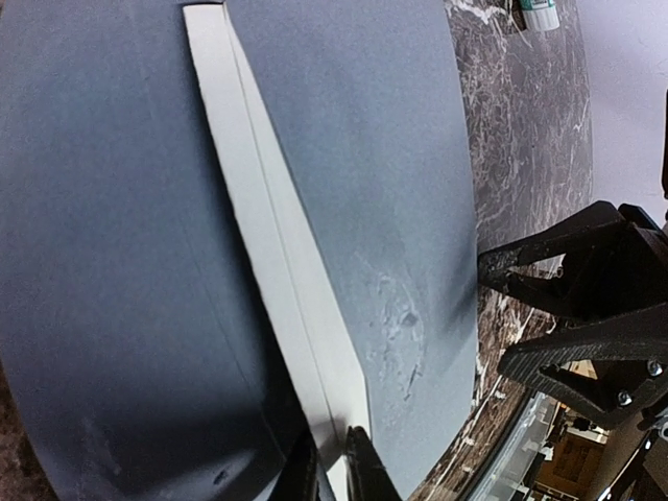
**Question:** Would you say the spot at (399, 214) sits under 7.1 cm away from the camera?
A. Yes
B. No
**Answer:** B.

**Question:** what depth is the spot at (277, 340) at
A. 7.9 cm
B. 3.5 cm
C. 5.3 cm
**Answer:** A.

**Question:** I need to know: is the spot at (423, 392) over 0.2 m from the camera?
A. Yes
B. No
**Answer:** B.

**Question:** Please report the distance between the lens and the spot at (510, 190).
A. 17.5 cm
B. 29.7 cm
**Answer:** A.

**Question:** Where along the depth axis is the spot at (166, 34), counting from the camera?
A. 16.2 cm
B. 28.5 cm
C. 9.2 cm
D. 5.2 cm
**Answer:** D.

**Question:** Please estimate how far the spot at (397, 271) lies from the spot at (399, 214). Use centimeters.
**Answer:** 1.7 cm

